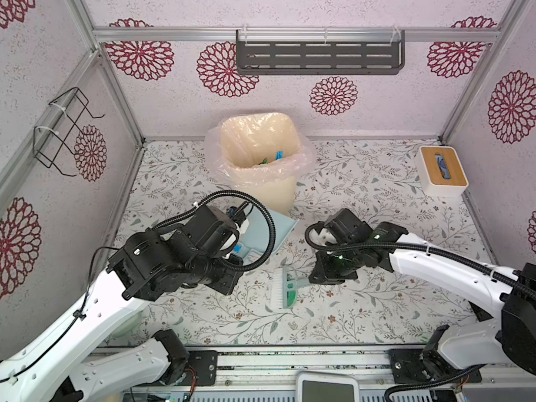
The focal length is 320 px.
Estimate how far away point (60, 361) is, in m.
0.393
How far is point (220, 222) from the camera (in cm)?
48.5
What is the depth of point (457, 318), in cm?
83.7
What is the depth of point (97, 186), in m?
1.005
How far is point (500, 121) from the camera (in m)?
0.991
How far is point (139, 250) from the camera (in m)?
0.429
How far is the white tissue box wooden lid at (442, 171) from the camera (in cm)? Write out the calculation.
Opposite edges: (419, 171), (465, 171)
Real span: about 15.2 cm
Apparent span = 465 - 419 = 46 px
Depth = focal length * real span / apparent span = 320 * 15.2 / 46 = 105.7 cm
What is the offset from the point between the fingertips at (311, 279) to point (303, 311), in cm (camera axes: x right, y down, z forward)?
-1.8, 9.8, 4.2
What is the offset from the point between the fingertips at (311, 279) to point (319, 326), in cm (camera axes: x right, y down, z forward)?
2.1, 12.6, 2.3
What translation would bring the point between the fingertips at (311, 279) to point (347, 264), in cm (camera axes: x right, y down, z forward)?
6.4, -7.2, -11.3
